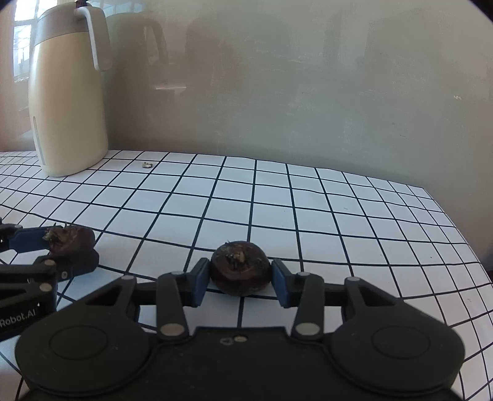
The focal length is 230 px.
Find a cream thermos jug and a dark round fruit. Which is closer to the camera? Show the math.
Cream thermos jug: at (55, 116), depth ≈ 22.1 cm
Dark round fruit: at (240, 266), depth ≈ 13.2 cm
Comparison: 13.2 < 22.1
Answer: dark round fruit
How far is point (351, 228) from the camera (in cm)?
23.3
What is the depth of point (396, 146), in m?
0.33
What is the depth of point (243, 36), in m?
0.27
